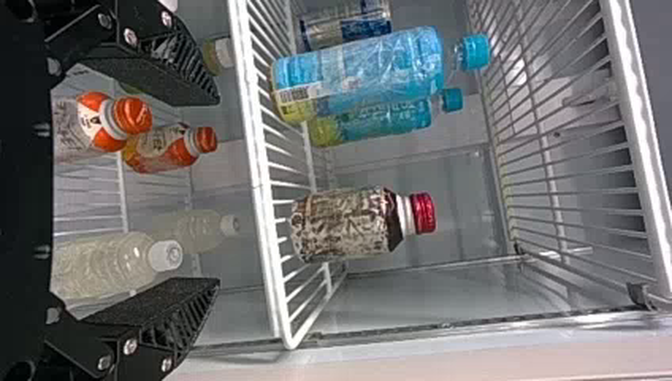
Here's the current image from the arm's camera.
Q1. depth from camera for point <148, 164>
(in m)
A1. Somewhere near 0.495 m.

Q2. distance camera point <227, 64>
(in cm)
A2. Depth: 49.6 cm.

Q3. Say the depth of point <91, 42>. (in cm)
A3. Around 10.5 cm.

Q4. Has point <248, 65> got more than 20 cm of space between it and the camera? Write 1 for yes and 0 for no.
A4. 1

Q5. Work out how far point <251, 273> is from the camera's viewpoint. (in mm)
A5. 631 mm or so.

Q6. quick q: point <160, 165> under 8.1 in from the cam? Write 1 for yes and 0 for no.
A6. 0

